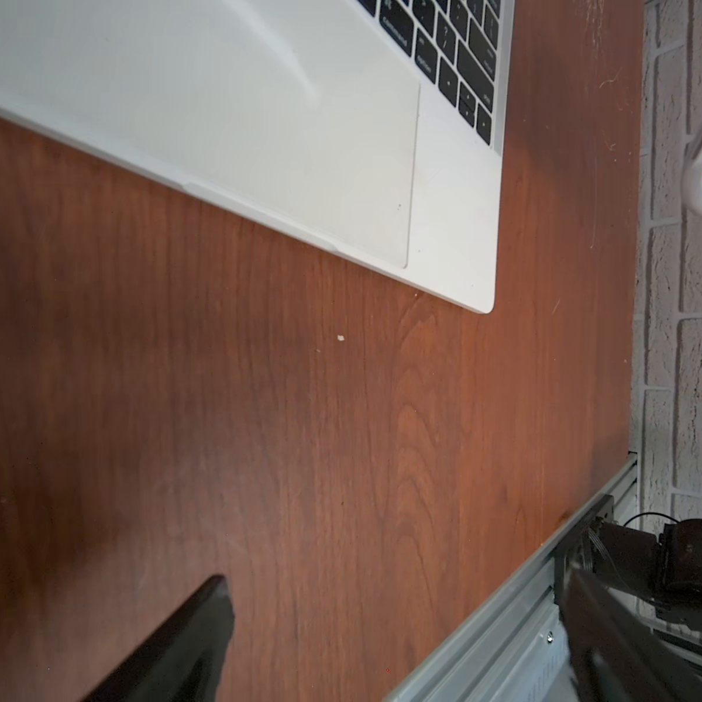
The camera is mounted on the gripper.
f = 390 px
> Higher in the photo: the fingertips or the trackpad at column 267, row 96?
the trackpad at column 267, row 96
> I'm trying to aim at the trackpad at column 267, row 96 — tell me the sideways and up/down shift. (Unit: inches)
left: 1.7; up: 4.0
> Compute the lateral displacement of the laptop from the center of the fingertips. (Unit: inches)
left: 1.2
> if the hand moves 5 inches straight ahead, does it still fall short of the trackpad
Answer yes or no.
no
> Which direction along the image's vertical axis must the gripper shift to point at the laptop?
up
